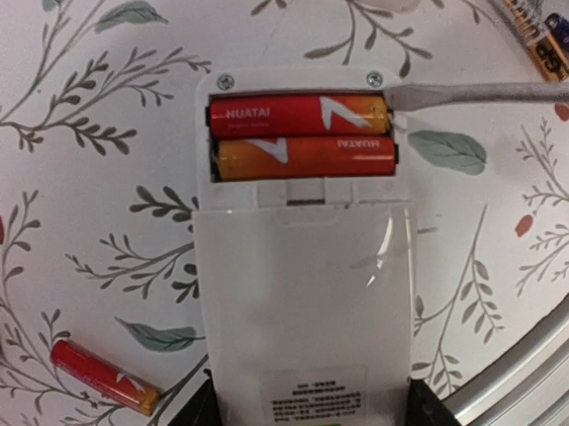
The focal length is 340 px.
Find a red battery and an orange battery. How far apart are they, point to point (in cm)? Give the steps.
Red battery: pixel (298, 115), depth ≈ 7.6 cm
Orange battery: pixel (289, 157), depth ≈ 7.7 cm
Difference across the image ≈ 1.0 cm
Depth difference = 7.7 - 7.6 = 0.1 cm
Total distance = √(difference across the image² + depth difference²) = √(1.0² + 0.1²) = 1.0 cm
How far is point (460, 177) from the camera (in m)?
0.094
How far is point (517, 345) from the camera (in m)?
0.104
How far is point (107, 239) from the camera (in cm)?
9.3
